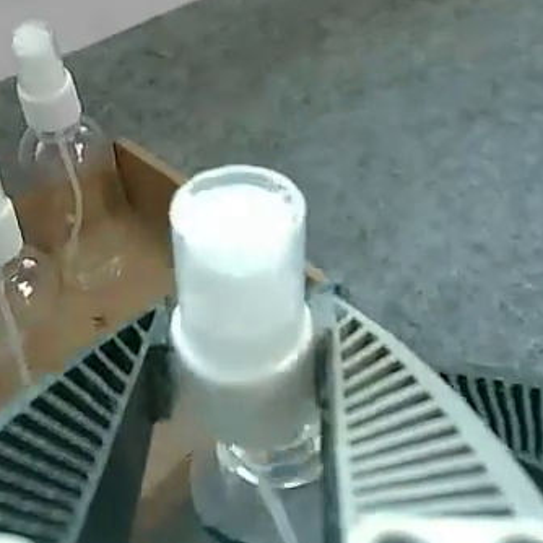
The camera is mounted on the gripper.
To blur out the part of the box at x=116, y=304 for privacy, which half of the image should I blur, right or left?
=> left
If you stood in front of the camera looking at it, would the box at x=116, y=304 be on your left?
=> no
